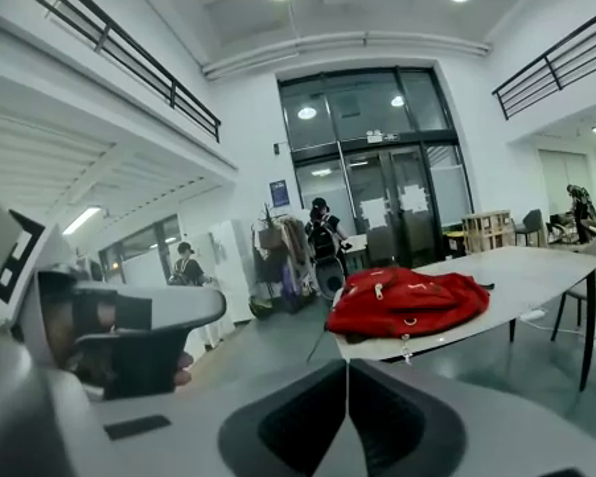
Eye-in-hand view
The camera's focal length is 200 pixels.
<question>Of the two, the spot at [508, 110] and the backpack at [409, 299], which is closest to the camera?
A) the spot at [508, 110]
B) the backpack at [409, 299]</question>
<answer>B</answer>
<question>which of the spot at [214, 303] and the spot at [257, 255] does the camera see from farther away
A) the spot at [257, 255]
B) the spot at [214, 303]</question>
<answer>A</answer>
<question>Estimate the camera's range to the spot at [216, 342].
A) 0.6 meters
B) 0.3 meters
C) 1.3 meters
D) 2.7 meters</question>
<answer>D</answer>
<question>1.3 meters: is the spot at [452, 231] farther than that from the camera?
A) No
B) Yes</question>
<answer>B</answer>
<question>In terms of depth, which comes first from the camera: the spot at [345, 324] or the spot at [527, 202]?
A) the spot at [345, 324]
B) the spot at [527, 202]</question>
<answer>A</answer>
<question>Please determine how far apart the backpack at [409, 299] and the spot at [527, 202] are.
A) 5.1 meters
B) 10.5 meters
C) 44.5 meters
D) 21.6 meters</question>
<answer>A</answer>
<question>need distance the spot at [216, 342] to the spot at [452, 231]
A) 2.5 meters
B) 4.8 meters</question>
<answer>B</answer>
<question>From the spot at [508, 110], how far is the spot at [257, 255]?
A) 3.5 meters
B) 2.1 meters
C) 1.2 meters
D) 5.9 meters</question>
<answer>D</answer>
